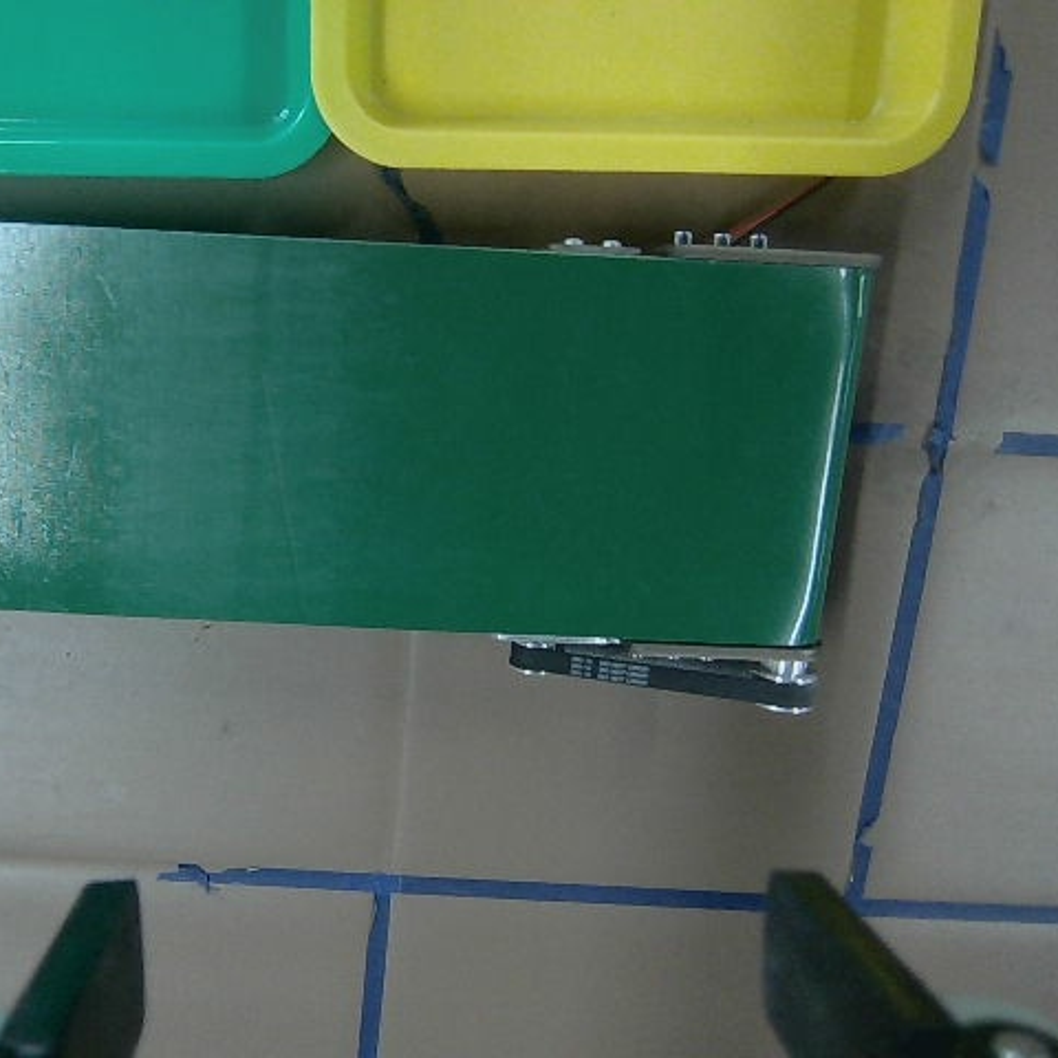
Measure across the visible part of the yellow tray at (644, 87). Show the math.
True size ~ 25.8 cm
Edges: (316, 87), (968, 87)
Apparent size = 968 - 316 = 652 px
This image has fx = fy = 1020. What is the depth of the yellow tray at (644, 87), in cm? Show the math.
Depth = focal length * true size / apparent size = 1020 * 25.8 / 652 = 40.4 cm
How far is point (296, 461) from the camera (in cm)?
39.1
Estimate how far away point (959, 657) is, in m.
0.48
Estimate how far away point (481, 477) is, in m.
0.39
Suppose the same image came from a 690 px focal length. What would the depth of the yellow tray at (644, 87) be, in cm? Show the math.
Depth = focal length * true size / apparent size = 690 * 25.8 / 652 = 27.3 cm
